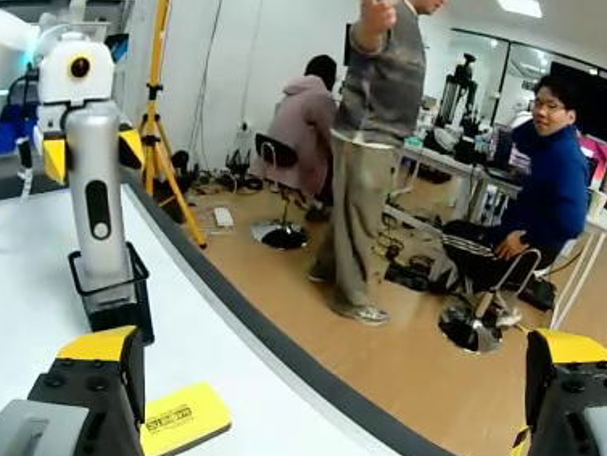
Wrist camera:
- distance camera the probe at pixel (99, 197)
(A) 254mm
(B) 449mm
- A
- How far is the spot at pixel (487, 79) located from the probe at pixel (99, 197)?
(A) 22578mm
(B) 9273mm
(C) 5943mm
(D) 14469mm
- C
- What depth does the camera see the spot at pixel (84, 234) at?
(A) 859mm
(B) 264mm
(C) 476mm
- B
- Work out how far the spot at pixel (194, 68) is from the camera's viewpoint.
(A) 1302mm
(B) 2402mm
- B
- Report the depth value at the spot at pixel (189, 376).
(A) 326mm
(B) 1513mm
(C) 907mm
(D) 544mm
- A
- Tell me the distance from the camera to the spot at pixel (311, 447).
(A) 274mm
(B) 126mm
(C) 594mm
- A
- Which one is deeper in the image, the spot at pixel (487, 79) or the spot at pixel (108, 273)?
(A) the spot at pixel (108, 273)
(B) the spot at pixel (487, 79)
- B
- Is the spot at pixel (582, 34) out past 6000mm from the camera?
(A) Yes
(B) No
- B
